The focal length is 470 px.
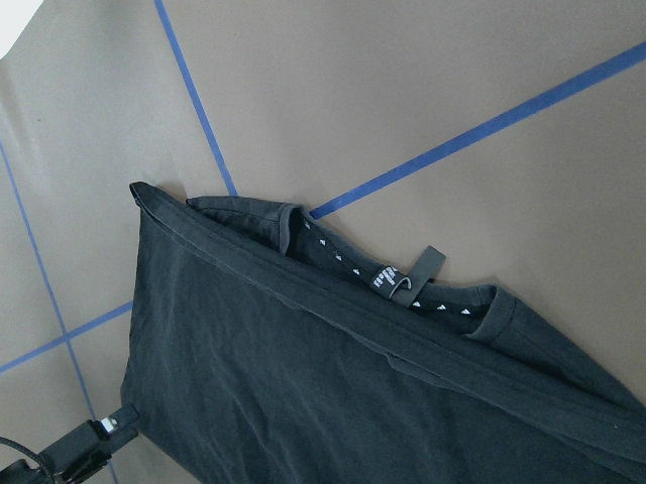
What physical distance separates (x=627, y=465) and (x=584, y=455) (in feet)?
0.08

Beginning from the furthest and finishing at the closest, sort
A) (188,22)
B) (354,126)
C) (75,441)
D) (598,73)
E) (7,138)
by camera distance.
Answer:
(7,138), (75,441), (188,22), (354,126), (598,73)

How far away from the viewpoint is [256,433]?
1.567ft

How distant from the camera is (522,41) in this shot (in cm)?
31.0

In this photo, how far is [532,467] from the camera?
0.34 meters

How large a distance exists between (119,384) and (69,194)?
0.26 meters

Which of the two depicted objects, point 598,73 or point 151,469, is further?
point 151,469

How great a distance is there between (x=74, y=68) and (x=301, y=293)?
423mm

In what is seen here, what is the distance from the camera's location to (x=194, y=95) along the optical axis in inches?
18.63

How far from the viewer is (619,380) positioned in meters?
0.31

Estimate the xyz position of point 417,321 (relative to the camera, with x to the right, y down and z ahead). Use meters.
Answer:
(0.073, 0.063, 0.364)

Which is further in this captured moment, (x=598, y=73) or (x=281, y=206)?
(x=281, y=206)

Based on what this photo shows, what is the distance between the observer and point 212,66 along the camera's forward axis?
0.46 meters

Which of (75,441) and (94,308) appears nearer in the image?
(75,441)

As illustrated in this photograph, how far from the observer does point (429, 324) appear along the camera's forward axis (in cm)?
36.1

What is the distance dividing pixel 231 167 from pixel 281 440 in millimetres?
274

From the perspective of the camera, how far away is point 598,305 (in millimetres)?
309

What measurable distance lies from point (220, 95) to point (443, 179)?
9.36 inches

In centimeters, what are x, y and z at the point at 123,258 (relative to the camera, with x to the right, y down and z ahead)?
(-24.8, 2.2, 57.6)

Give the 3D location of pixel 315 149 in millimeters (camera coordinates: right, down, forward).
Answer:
(-8, -79, 406)

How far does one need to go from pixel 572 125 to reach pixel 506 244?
3.52 inches

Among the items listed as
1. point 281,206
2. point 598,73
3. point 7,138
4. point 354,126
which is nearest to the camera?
point 598,73

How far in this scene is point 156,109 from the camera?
0.51m
